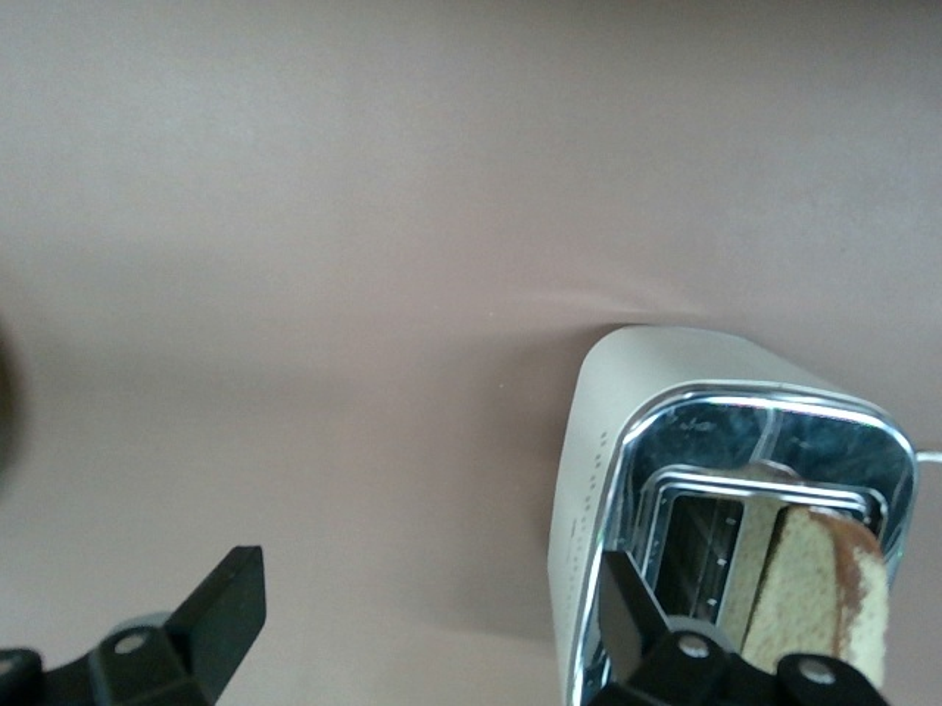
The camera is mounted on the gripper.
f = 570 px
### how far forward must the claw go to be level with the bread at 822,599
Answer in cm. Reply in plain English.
Looking down the gripper's axis, the fingertips are behind the bread at 822,599 by 7.1 centimeters.

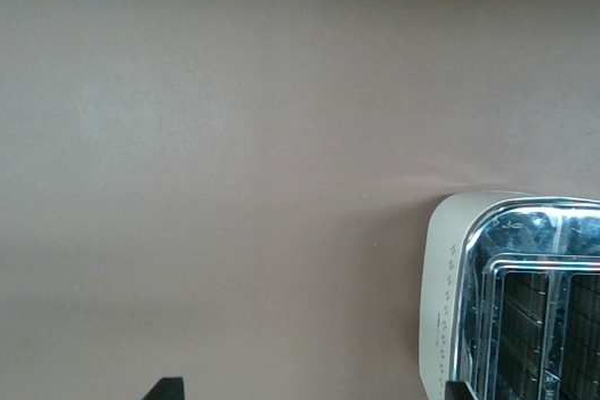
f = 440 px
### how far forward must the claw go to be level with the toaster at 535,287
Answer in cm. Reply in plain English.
Looking down the gripper's axis, the fingertips are behind the toaster at 535,287 by 19.1 centimeters.

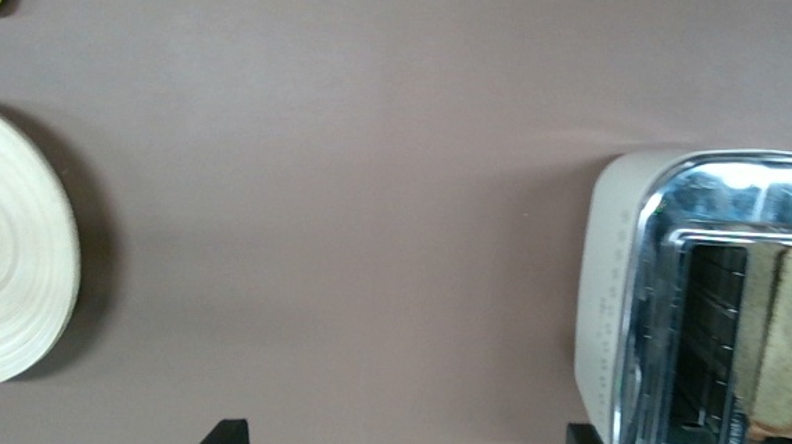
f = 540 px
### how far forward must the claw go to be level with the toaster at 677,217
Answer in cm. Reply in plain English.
Looking down the gripper's axis, the fingertips are behind the toaster at 677,217 by 16.5 centimeters.

